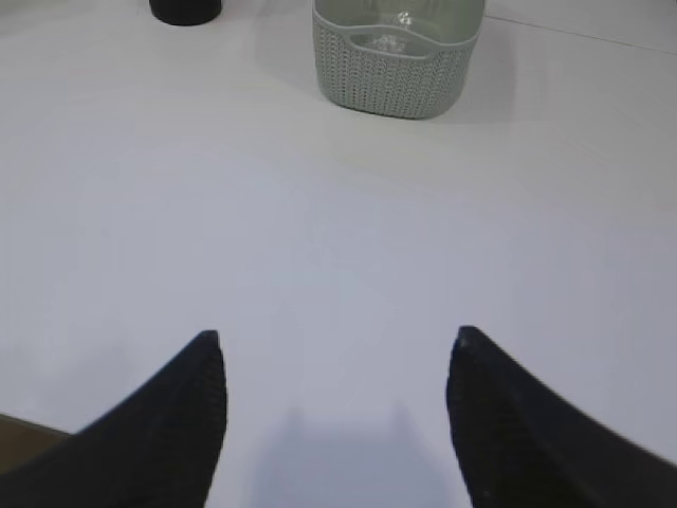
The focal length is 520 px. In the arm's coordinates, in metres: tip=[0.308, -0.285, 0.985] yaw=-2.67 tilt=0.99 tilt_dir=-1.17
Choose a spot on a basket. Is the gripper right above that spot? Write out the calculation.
Basket: at (397, 68)
Going straight down, the gripper lands at: (293, 473)
Gap right in the picture ≈ 0.079 m
Gap up in the picture ≈ 0.317 m
Picture right, in the arm's axes = (cos(yaw), sin(yaw)) = (cos(-2.67), sin(-2.67)) = (-0.891, -0.454)
Picture up, in the arm's axes = (-sin(yaw), cos(yaw)) = (0.454, -0.891)
Move = gap right × picture right + gap up × picture up = 0.079 × (-0.891, -0.454) + 0.317 × (0.454, -0.891) = (0.074, -0.318) m
Goal = tip + move = (0.308, -0.285) + (0.074, -0.318) = (0.382, -0.603) m
Distance to move = √(0.074² + (-0.318)²) = 0.326 m
Lined up (within 0.02 m)? 0.326 ≥ 0.02, so no
